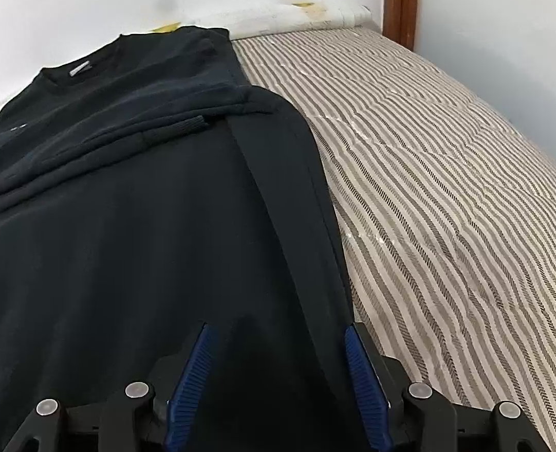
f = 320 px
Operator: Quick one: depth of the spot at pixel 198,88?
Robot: Somewhere near 0.268 m.
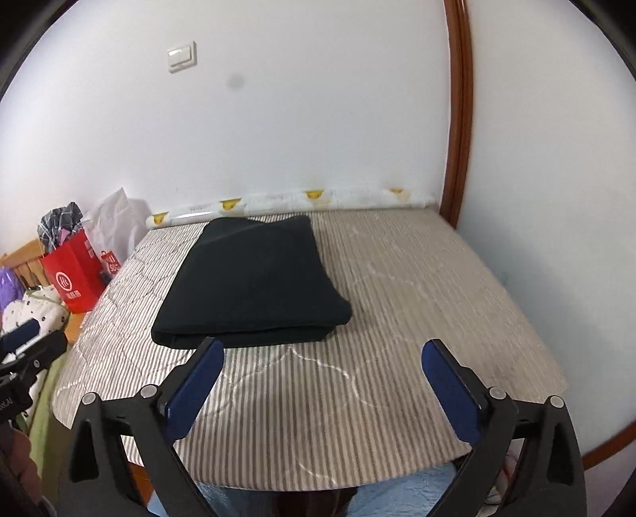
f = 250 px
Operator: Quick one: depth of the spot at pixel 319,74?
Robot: Somewhere near 0.496 m.
